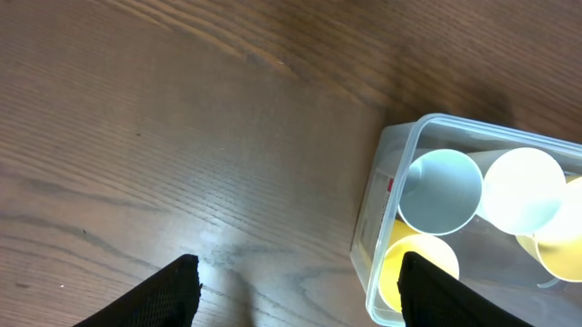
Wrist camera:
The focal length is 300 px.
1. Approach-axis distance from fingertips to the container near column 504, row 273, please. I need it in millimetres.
201 mm
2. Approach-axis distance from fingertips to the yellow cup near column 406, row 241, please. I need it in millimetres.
152 mm
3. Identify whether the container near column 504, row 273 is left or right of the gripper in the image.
Right
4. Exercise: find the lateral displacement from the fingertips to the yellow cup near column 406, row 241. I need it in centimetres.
Right by 10.9 cm
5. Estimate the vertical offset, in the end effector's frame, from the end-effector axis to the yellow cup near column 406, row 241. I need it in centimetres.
Down by 12.0 cm
